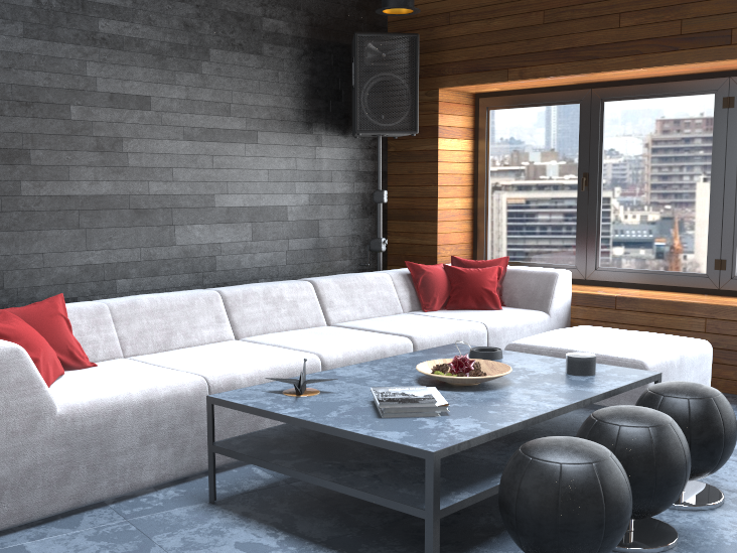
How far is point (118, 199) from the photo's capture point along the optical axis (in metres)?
5.29

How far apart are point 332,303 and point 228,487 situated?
71.3 inches

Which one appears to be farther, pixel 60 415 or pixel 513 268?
pixel 513 268

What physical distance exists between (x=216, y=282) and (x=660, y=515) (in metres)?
3.39

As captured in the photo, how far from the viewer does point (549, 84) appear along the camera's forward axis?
637 cm

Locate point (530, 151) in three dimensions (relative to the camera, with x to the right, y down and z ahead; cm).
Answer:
(121, -93, 670)

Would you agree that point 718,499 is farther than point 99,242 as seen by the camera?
No

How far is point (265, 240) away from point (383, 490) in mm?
3451

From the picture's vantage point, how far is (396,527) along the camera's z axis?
3.23m

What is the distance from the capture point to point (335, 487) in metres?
3.00

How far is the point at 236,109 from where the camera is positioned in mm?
5896

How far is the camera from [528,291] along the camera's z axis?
5.93m

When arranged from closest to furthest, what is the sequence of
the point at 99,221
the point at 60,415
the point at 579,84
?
the point at 60,415 < the point at 99,221 < the point at 579,84

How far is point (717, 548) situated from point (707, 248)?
319 centimetres

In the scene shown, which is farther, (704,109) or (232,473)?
(704,109)

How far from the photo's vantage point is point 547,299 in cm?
581

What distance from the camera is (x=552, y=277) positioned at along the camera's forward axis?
5.85 meters

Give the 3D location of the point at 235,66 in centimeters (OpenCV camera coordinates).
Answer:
(-87, -136, 587)

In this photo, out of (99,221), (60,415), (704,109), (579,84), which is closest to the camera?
(60,415)

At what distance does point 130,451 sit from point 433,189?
3.80 meters

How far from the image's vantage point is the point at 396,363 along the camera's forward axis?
409 centimetres

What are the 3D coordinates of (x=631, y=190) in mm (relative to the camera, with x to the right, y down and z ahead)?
(1814, -588, 6182)

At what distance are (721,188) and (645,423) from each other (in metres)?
3.24
